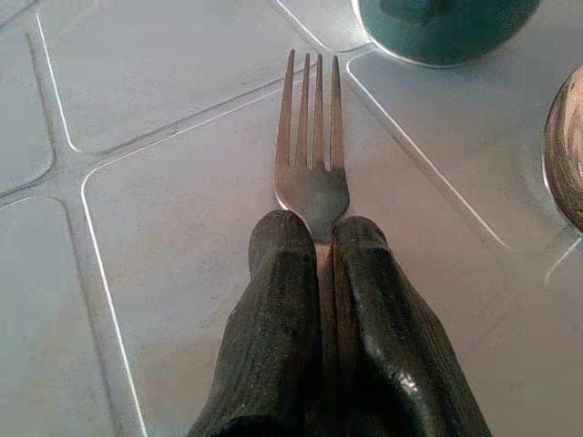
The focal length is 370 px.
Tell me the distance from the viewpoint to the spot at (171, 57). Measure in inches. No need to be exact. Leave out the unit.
6
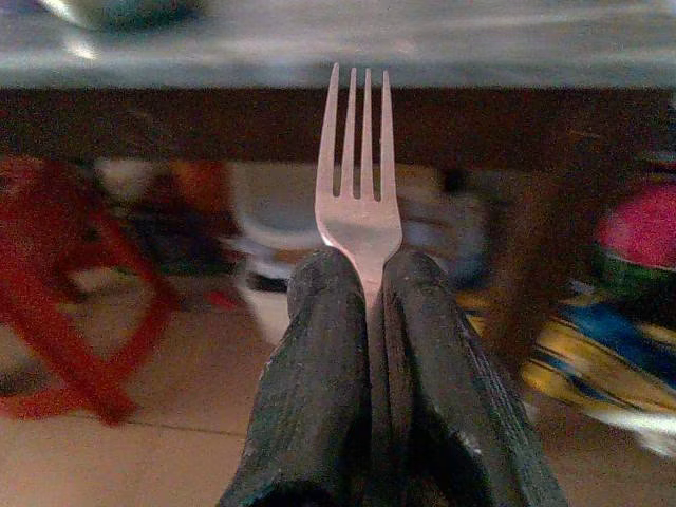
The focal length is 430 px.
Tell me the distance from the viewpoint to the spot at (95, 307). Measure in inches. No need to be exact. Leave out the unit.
40
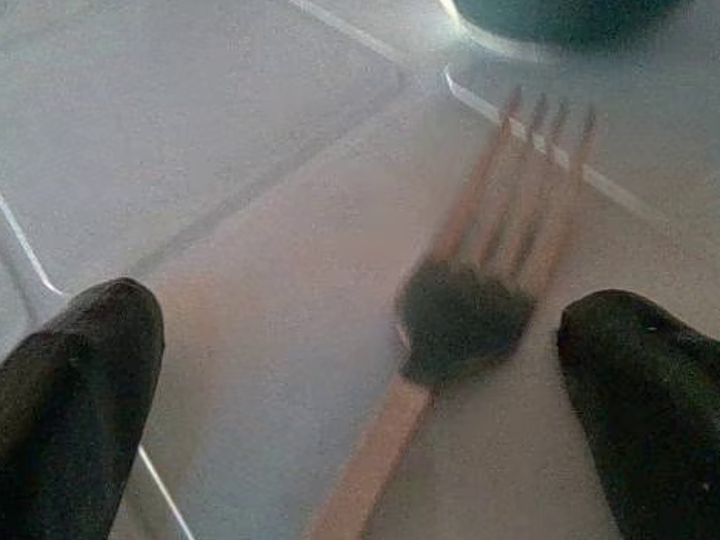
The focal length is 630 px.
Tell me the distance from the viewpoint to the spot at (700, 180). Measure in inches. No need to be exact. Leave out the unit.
5
